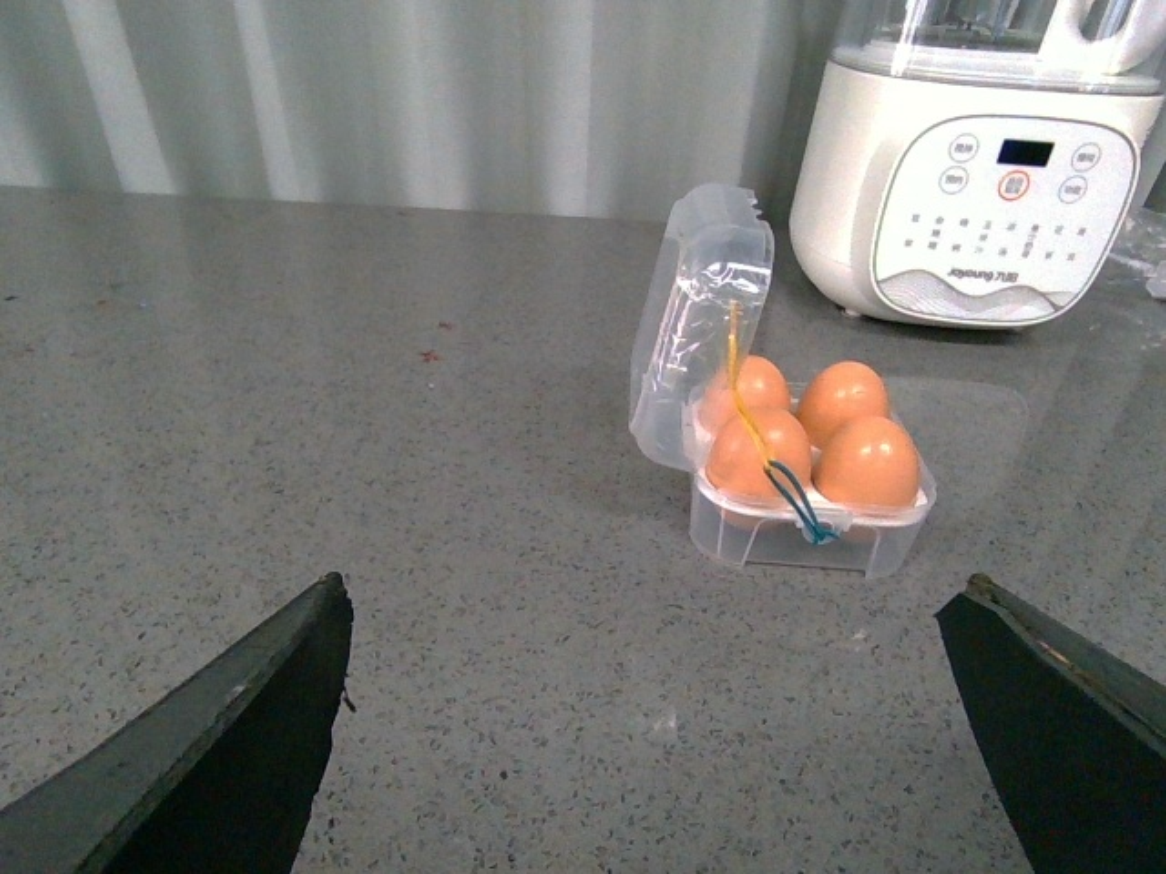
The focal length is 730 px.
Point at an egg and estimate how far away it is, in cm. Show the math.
Position in the image: (868, 465)
Endpoints: (819, 458), (919, 463)
Apparent size = √((919 − 819)² + (463 − 458)²) = 100 px
True size ≈ 3.9 cm
Depth = focal length × true size ÷ apparent size = 730 × 3.9 ÷ 100 = 28.5 cm
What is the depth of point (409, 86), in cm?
68.5
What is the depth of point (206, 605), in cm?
27.4
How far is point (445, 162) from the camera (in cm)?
72.2
